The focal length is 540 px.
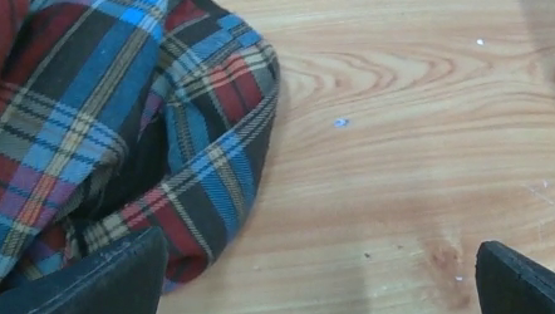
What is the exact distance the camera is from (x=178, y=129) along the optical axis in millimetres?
226

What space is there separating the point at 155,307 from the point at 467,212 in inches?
5.46

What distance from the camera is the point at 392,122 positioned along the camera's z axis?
245 millimetres

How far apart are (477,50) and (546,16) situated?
4.4 centimetres

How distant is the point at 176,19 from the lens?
0.767ft

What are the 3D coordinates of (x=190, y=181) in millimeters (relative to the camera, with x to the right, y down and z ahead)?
(-30, 9, 195)

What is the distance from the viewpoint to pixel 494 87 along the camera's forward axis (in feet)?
0.821

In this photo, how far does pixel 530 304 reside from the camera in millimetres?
105

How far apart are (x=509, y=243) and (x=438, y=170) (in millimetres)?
43

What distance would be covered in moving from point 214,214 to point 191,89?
0.056m

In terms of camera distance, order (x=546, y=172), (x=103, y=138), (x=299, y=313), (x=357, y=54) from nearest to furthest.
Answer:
1. (x=103, y=138)
2. (x=299, y=313)
3. (x=546, y=172)
4. (x=357, y=54)

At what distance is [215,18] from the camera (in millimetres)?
240

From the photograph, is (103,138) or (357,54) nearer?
(103,138)

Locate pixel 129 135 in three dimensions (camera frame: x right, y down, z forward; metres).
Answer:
(-0.051, -0.007, 0.195)

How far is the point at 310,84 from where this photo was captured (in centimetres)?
25.5

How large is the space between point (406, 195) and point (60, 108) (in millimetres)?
137

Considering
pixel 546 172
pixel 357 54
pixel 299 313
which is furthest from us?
pixel 357 54

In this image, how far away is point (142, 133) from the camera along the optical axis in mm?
219

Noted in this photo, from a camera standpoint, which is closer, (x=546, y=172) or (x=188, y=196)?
(x=188, y=196)

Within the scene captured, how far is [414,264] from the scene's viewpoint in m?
0.215

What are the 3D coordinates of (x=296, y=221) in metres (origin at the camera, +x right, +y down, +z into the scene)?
(0.008, 0.027, 0.226)

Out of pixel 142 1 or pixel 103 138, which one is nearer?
pixel 103 138

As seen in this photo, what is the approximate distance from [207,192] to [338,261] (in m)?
0.061
